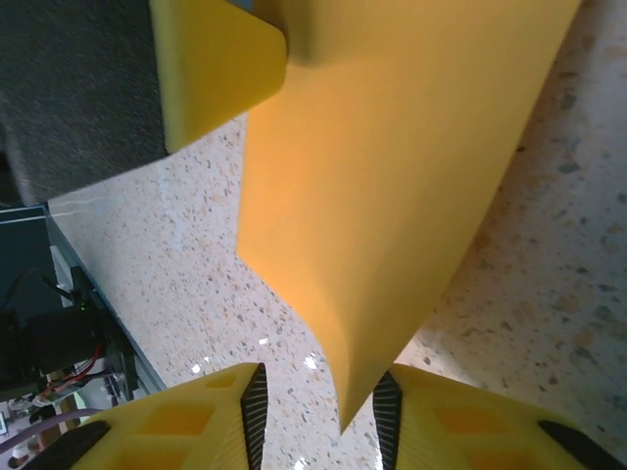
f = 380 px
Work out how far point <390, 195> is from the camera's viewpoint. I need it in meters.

About 0.10 m.

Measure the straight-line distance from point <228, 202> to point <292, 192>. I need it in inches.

That's roughly 2 in.

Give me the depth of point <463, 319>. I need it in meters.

The camera is 0.09 m from point <463, 319>.

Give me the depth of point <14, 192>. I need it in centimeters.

Maybe 9 cm.

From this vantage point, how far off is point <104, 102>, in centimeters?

Looks like 8 cm.

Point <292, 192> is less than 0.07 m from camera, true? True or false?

False

